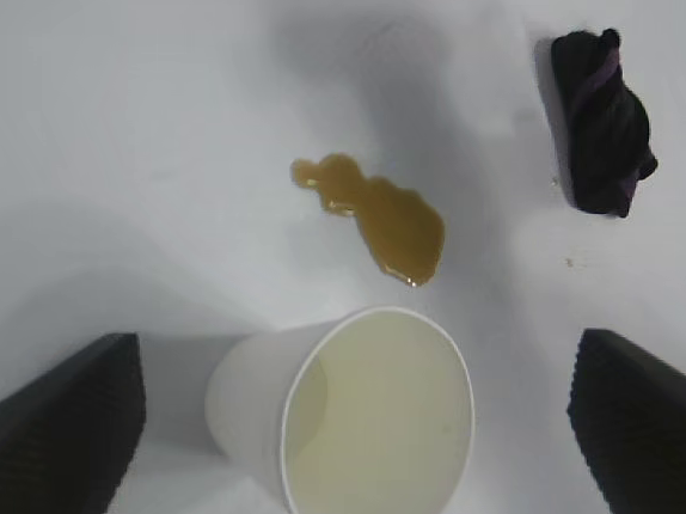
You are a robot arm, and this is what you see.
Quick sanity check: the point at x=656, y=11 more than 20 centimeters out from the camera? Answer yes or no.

yes

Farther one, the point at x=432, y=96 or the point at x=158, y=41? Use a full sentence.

Of the point at x=432, y=96 and the point at x=158, y=41, the more distant from the viewpoint is the point at x=432, y=96.

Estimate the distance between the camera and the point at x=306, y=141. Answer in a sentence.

The camera's distance to the point at x=306, y=141 comes out to 25.8 centimeters.

